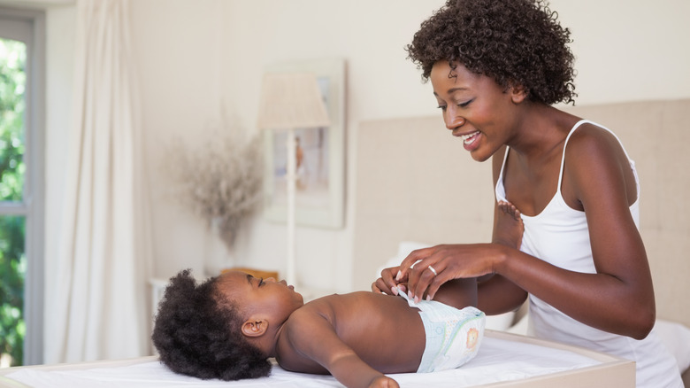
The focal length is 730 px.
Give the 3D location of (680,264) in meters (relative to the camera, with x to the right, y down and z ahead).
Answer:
(1.02, 0.21, 2.21)

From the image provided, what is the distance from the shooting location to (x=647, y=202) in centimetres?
229

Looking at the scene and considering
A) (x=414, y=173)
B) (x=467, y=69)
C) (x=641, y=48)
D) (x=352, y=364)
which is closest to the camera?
(x=352, y=364)

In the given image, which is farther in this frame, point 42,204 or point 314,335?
point 42,204

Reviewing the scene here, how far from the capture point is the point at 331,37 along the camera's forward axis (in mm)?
3770

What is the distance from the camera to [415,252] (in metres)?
1.21

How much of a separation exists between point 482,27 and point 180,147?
3.27 meters

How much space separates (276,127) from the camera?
3.45 m

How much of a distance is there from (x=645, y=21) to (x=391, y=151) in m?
1.22

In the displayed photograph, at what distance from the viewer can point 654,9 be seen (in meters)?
2.39

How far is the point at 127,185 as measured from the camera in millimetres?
3982

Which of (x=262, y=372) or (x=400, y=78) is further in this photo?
(x=400, y=78)

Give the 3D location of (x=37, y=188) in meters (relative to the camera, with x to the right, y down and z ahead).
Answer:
(-1.74, -0.03, 4.13)

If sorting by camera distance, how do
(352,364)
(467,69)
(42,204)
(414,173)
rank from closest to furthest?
(352,364) < (467,69) < (414,173) < (42,204)

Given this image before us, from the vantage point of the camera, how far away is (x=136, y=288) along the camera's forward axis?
4016mm

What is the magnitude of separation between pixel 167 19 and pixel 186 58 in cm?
26

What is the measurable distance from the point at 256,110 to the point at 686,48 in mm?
2601

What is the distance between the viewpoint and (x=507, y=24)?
1.30 metres

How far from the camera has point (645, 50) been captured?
241 centimetres

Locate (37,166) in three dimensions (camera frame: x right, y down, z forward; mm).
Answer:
(-1736, -152, 4129)

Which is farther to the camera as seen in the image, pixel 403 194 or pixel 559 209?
pixel 403 194

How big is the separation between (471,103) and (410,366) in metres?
0.47

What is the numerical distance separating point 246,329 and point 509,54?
2.19 ft
